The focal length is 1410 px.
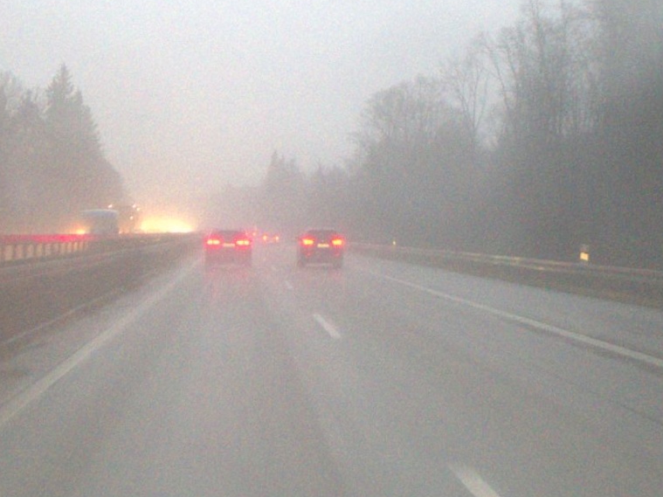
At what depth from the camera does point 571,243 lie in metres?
40.8

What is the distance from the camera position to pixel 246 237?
55509mm

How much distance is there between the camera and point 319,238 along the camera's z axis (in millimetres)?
59607

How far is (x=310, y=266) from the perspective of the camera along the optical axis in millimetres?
59961

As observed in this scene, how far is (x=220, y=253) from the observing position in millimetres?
55453

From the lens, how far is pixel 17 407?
11940 mm

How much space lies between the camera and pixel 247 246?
182 feet

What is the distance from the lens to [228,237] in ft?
182

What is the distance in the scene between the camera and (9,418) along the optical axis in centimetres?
1144
